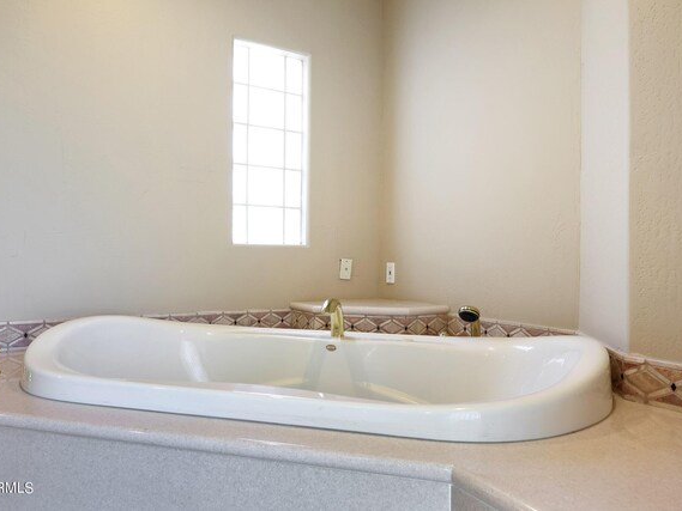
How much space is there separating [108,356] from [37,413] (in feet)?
2.20

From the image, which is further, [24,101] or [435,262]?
[435,262]

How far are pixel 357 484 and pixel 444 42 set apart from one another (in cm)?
216

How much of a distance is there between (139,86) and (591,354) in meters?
2.04

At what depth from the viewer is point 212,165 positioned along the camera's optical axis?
7.49 feet

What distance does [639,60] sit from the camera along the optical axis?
137cm

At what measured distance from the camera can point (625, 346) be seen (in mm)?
1397

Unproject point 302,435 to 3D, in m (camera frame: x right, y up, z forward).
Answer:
(-0.08, -0.38, 1.00)

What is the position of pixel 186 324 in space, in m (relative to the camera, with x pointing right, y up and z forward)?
(-0.64, -0.29, 1.95)

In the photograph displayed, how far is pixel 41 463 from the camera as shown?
109 cm

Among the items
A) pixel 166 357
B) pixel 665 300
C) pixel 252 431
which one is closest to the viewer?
pixel 252 431

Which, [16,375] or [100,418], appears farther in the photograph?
[16,375]

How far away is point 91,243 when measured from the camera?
2.00m

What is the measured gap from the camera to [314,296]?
257 cm

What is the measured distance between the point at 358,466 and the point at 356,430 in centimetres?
13

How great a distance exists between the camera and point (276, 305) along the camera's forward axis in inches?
96.5

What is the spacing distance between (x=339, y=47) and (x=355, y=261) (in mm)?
1204

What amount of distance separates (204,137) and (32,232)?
2.76ft

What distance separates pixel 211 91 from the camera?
2272 mm

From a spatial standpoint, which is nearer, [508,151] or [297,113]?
[508,151]

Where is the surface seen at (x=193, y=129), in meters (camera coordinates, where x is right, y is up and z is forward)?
(-0.70, 0.59, 2.23)

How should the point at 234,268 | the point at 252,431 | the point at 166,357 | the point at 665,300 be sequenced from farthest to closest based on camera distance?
1. the point at 234,268
2. the point at 166,357
3. the point at 665,300
4. the point at 252,431

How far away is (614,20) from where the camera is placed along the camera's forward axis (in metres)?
1.50
